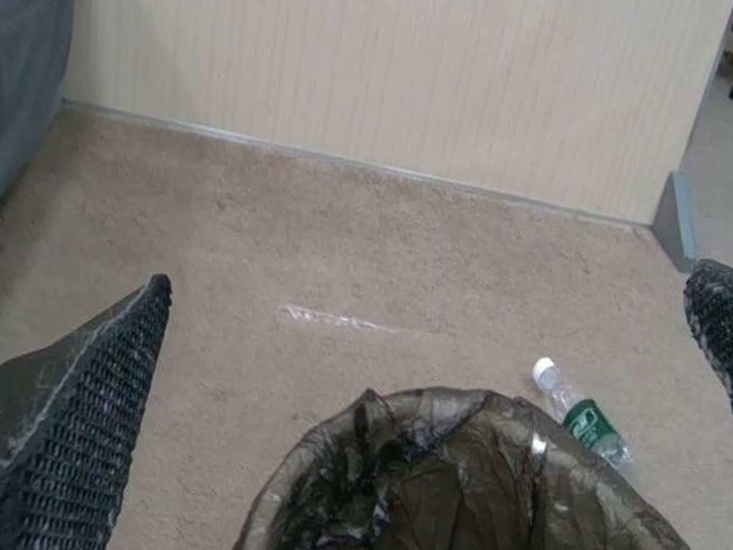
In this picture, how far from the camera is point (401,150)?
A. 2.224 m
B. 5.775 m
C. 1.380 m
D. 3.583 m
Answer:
C. 1.380 m
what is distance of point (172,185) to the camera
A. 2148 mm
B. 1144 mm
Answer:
B. 1144 mm
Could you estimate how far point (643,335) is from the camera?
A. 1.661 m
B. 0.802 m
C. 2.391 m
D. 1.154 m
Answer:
D. 1.154 m
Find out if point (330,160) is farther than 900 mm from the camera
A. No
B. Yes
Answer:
B. Yes
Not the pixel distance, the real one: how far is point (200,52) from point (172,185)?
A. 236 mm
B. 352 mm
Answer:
A. 236 mm
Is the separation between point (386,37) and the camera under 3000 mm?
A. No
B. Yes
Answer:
B. Yes
